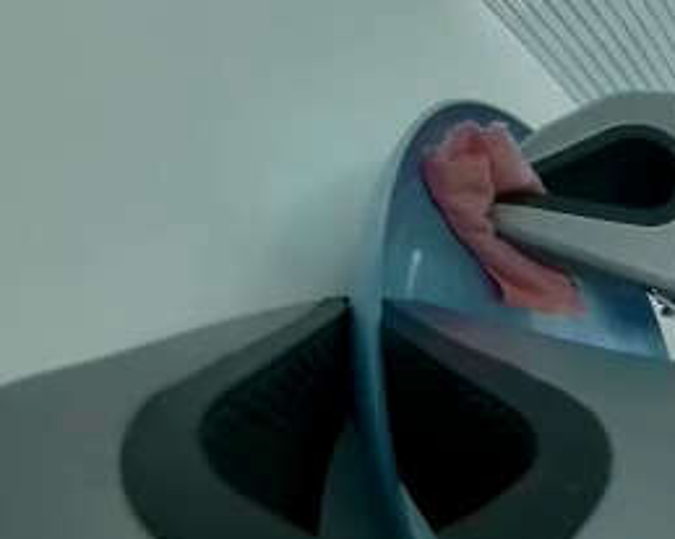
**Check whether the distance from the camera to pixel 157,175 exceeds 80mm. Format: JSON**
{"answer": true}

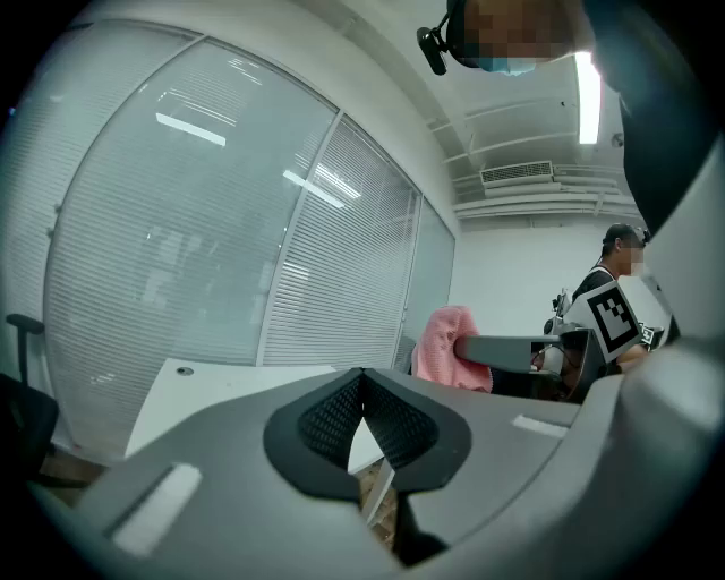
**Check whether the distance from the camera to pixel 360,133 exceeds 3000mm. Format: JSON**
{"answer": false}

